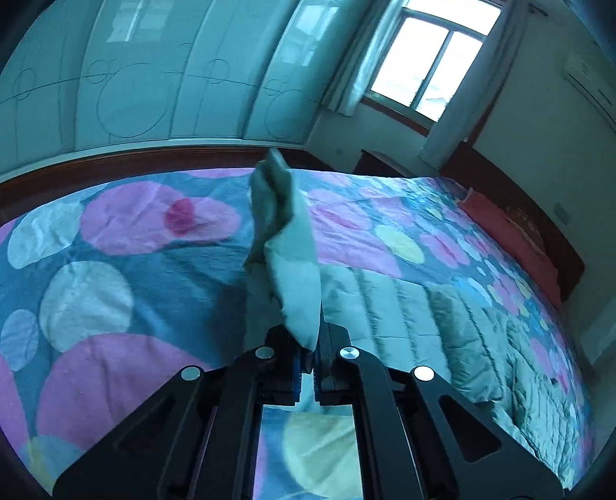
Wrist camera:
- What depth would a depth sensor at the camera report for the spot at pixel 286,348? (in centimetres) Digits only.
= 7.8
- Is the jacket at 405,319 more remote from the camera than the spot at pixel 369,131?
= no
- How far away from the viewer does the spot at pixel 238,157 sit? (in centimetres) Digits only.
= 178.5
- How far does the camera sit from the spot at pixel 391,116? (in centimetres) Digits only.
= 171.1
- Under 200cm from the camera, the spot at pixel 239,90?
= yes
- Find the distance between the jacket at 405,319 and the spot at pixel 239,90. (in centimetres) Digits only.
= 184.6
